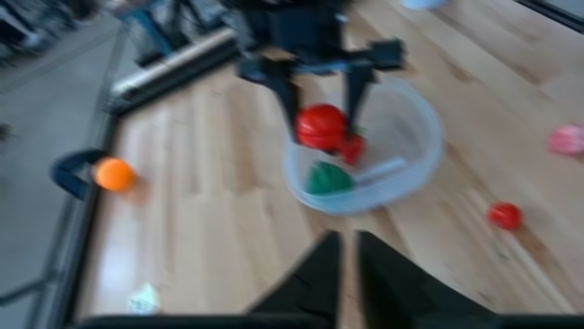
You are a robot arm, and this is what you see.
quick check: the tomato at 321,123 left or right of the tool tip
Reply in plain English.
From what I can see, left.

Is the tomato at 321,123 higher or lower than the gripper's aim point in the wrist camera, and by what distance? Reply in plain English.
Estimate: 5 mm up.

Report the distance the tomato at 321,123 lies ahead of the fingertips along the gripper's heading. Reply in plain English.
About 235 mm.

